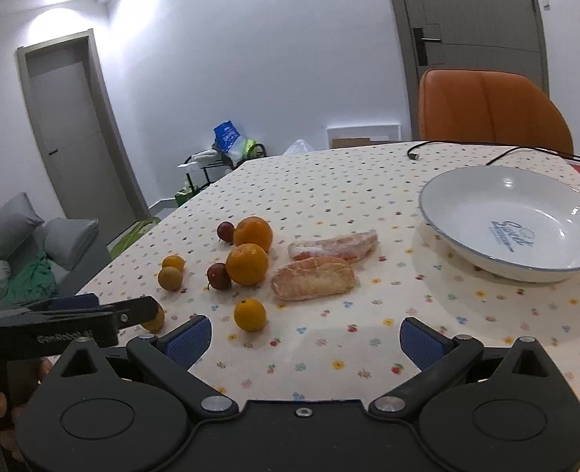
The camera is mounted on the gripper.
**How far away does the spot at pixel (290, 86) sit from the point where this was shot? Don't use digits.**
one hundred seventy-one centimetres

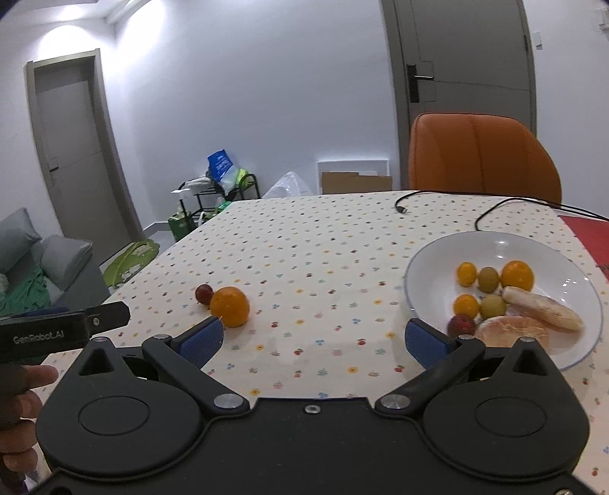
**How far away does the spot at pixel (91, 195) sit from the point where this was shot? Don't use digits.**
one hundred ninety-eight centimetres

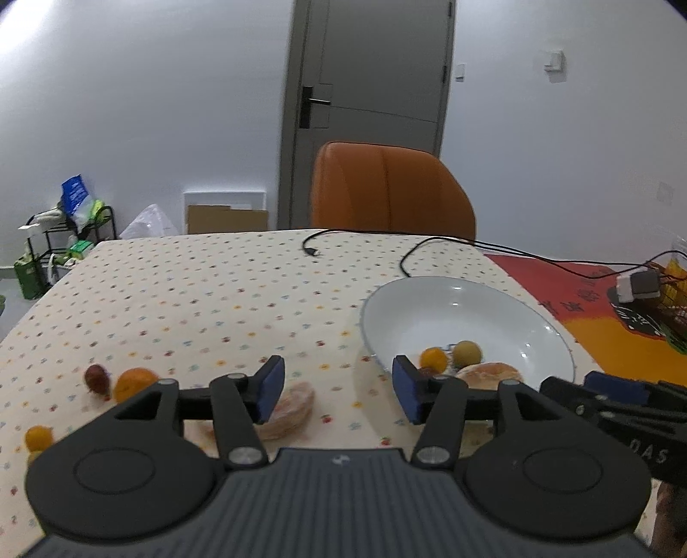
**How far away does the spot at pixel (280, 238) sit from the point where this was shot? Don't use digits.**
fifty-one centimetres

